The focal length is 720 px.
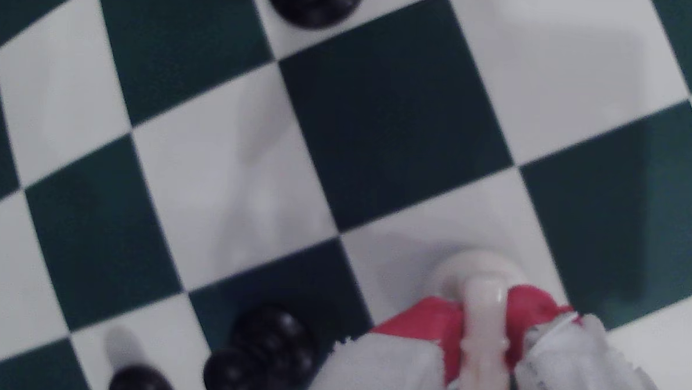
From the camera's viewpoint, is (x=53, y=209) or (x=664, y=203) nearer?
(x=664, y=203)

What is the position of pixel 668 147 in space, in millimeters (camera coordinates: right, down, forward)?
(62, -9, 127)

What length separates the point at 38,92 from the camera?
15.9 cm

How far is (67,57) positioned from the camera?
0.157m

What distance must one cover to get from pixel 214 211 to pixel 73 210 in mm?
38

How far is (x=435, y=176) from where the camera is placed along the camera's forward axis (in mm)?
138

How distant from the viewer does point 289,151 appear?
0.474 ft

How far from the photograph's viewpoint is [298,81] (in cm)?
14.4

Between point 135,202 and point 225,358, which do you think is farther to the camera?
point 135,202

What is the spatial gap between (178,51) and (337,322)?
2.63 inches

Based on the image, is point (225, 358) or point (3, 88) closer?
point (225, 358)

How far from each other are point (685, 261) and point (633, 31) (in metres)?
0.047

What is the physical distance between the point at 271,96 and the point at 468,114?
40 mm

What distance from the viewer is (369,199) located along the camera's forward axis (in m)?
0.141

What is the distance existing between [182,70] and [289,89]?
1.00 inches

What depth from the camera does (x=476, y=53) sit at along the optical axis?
13.6 centimetres

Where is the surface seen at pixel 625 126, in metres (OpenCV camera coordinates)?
(0.053, -0.013, 0.129)

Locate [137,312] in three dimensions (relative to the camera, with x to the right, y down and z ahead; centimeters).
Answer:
(-4.8, 2.7, 15.3)

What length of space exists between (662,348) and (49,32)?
0.515 ft

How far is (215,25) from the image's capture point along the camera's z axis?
0.485ft

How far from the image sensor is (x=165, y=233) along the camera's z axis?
15.1 centimetres
